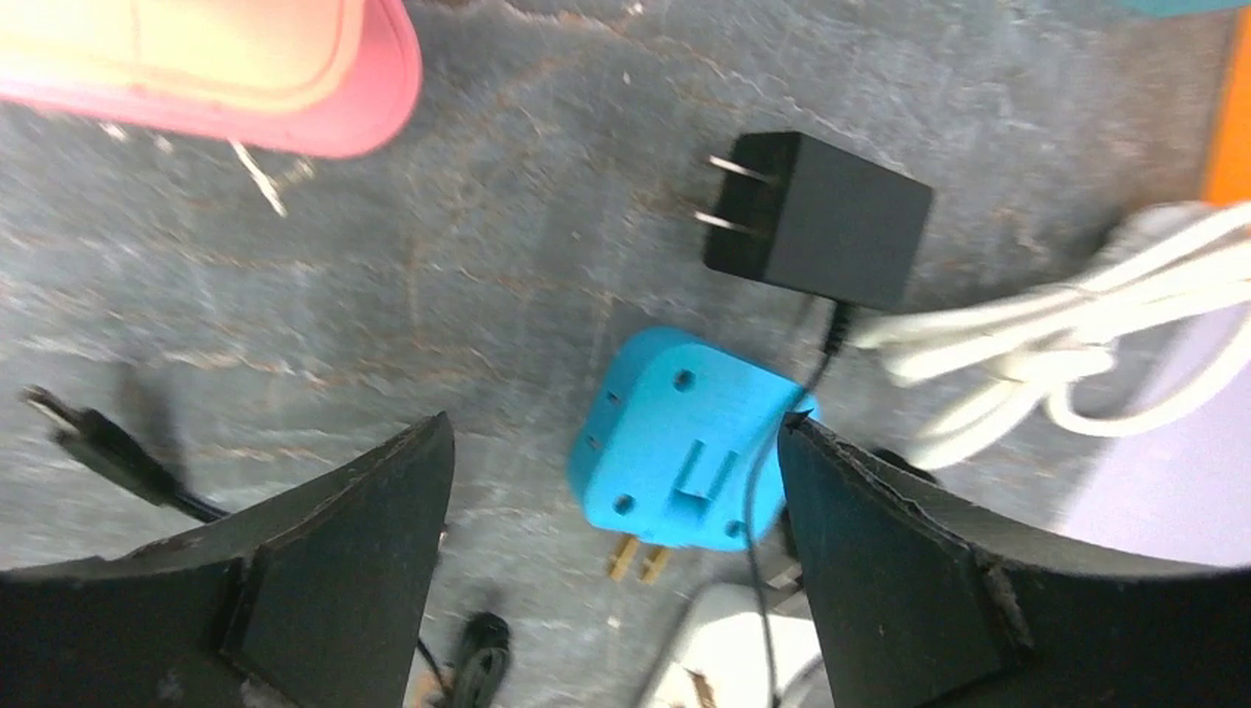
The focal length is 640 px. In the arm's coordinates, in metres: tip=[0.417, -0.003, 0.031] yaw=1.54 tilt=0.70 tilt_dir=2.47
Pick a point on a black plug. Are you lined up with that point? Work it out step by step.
Black plug: pixel (815, 221)
Spot straight below the gripper: (580, 395)
Gap right in the picture ≈ 0.051 m
Gap up in the picture ≈ 0.045 m
Picture right, in the arm's axes = (cos(yaw), sin(yaw)) = (cos(1.54), sin(1.54)) = (0.031, 1.000)
Picture up, in the arm's axes = (-sin(yaw), cos(yaw)) = (-1.000, 0.031)
Move = gap right × picture right + gap up × picture up = 0.051 × (0.031, 1.000) + 0.045 × (-1.000, 0.031) = (-0.043, 0.052) m
Goal = tip + move = (0.417, -0.003) + (-0.043, 0.052) = (0.374, 0.049) m
Length of the move = √((-0.043)² + 0.052²) = 0.067 m
Lined up (within 0.02 m)? 0.067 ≥ 0.02, so no
